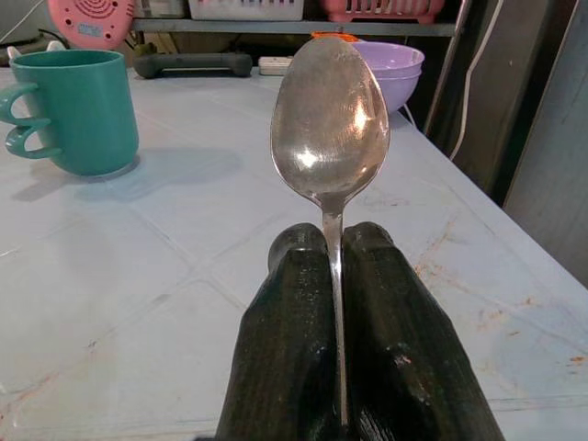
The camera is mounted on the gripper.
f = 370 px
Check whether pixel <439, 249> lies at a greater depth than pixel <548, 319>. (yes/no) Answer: Yes.
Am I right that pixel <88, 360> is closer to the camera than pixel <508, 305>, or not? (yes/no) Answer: Yes.
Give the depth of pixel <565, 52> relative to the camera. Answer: 0.578 m.
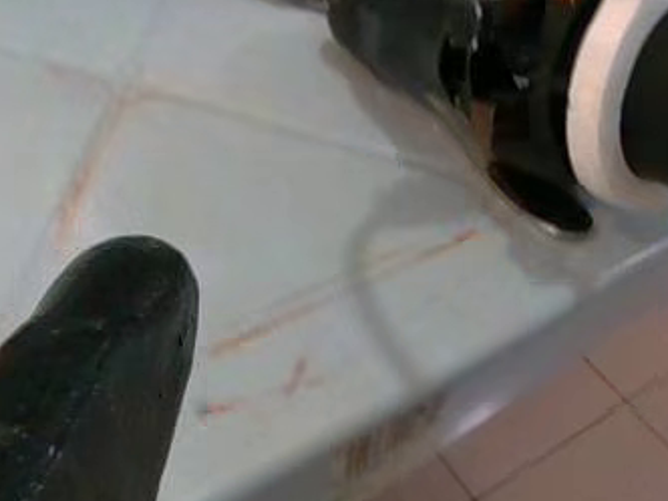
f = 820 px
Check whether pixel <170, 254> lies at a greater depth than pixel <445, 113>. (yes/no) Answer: No.
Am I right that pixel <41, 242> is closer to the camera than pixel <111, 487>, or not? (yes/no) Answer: No.
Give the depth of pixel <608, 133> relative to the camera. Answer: 0.188 m.
